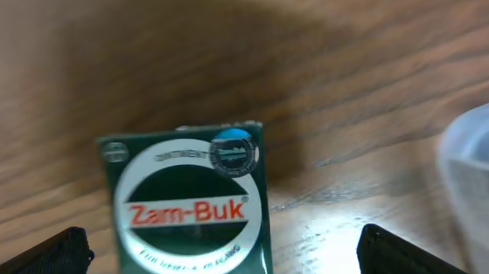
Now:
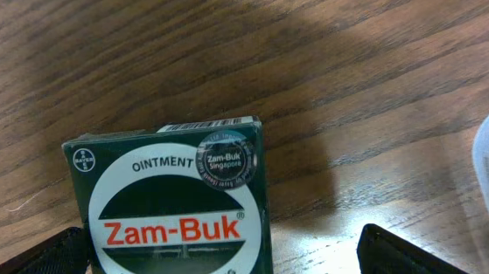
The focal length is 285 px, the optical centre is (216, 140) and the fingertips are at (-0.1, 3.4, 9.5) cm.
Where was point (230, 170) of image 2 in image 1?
[237, 161]
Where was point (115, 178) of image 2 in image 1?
[141, 167]
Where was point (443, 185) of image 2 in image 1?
[415, 183]
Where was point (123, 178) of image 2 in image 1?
[148, 167]
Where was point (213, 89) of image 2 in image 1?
[221, 96]
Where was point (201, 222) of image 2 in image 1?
[212, 204]
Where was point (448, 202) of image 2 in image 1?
[420, 198]
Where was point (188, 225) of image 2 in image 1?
[201, 207]
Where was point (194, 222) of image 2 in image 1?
[206, 205]
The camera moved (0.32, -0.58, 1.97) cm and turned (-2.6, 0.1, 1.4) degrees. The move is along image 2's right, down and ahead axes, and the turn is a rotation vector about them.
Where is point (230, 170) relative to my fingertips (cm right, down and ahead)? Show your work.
In image 1: (237, 161)
Lens distortion: small
Without the rotation = (237, 161) rotated by (2.6, -0.1, -1.4) degrees = (237, 148)
Disparity in y = 148 − 170 = -22 px
Pixels from centre = 148 − 140 = 8 px
Depth = (focal length × move down − pixels from centre × move ahead) / disparity = (285 × (-0.58) − 8 × 1.97) / (-22) = (-165.3 − 15.76) / (-22) = -181.06 / (-22) = 8.2 cm
Right of the camera = (x − centre x) × depth / focal length = (230 − 216) × 8.2 / 285 = 0.4 cm
Down from the camera = (y − centre y) × depth / focal length = (170 − 140) × 8.2 / 285 = 0.9 cm
From the fingertips = (right, down, depth) − fingertips = (0.4, 0.9, 8.2) − (-0.1, 3.4, 9.5) = (0.5, -2.5, -1.3) cm
If I closed now, would that point be between the fingertips? no
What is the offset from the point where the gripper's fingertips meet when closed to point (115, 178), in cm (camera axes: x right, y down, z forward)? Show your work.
In image 1: (141, 167)
Lens distortion: small
Without the rotation = (141, 167) rotated by (2.6, -0.1, -1.4) degrees = (141, 156)
Disparity in x = 141 − 115 = 26 px
Pixels from centre = 141 − 216 = -75 px
Depth = (focal length × move right − pixels from centre × move ahead) / disparity = (285 × 0.32 − (-75) × 1.97) / 26 = (91.2 − (-147.75)) / 26 = 238.95 / 26 = 9.2 cm
Right of the camera = (x − centre x) × depth / focal length = (115 − 216) × 9.2 / 285 = -3.3 cm
Down from the camera = (y − centre y) × depth / focal length = (178 − 140) × 9.2 / 285 = 1.2 cm
From the fingertips = (right, down, depth) − fingertips = (-3.3, 1.2, 9.2) − (-0.1, 3.4, 9.5) = (-3.2, -2.2, -0.3) cm
If I closed now, would that point be between the fingertips? no
